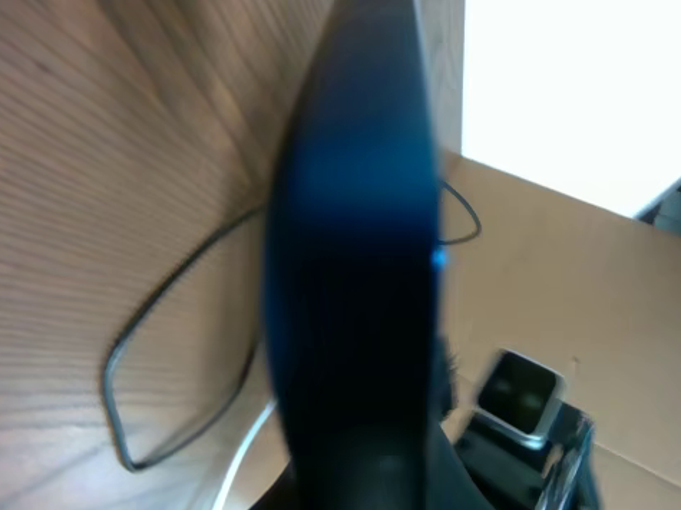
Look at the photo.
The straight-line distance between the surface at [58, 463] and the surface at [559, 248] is 0.824m.
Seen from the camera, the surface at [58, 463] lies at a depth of 0.275m.
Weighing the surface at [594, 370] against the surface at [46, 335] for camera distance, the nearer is the surface at [46, 335].
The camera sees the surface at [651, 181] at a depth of 0.702m.
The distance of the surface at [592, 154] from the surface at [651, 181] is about 0.104m.
